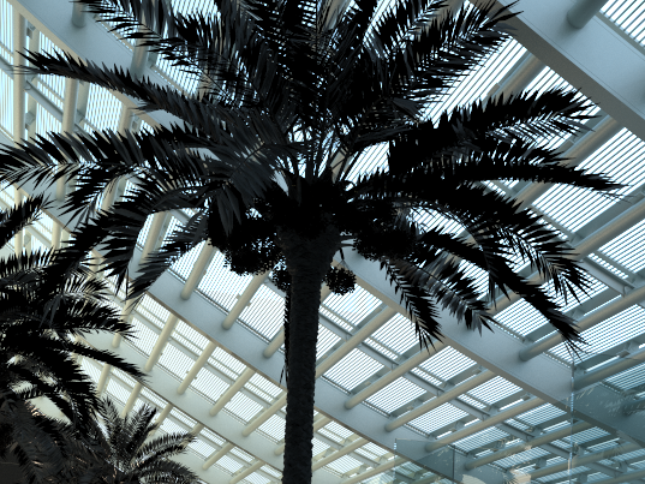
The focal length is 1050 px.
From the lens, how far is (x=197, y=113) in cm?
893

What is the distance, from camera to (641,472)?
18.1ft

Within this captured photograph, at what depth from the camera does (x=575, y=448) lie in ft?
17.9

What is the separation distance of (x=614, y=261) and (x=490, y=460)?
6112 millimetres

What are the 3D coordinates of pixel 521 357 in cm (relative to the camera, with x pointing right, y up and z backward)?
(296, -165, -1557)

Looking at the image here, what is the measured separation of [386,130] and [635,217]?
13.6ft

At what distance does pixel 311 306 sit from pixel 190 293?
1182 cm

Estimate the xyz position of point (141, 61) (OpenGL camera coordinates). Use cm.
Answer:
(-236, 226, -1497)

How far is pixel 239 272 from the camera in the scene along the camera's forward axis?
942 centimetres

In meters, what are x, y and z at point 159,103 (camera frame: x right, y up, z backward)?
(-1.29, 1.05, -8.98)

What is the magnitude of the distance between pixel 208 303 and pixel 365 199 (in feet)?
40.2

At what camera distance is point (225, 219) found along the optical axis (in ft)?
23.8

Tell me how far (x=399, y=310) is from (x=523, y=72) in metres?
5.44

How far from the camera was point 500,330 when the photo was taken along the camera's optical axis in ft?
51.4

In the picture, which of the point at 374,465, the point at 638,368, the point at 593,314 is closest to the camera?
the point at 638,368

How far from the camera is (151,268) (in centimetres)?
1066

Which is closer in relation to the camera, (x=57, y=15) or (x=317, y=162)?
(x=317, y=162)

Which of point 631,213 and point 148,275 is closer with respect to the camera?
point 148,275

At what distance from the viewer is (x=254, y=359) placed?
2083cm

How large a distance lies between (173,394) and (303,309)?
18.0 metres

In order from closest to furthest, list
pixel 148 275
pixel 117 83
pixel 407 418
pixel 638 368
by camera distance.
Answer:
1. pixel 638 368
2. pixel 117 83
3. pixel 148 275
4. pixel 407 418

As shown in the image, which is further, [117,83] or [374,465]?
[374,465]

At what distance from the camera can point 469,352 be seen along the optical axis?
50.8 feet
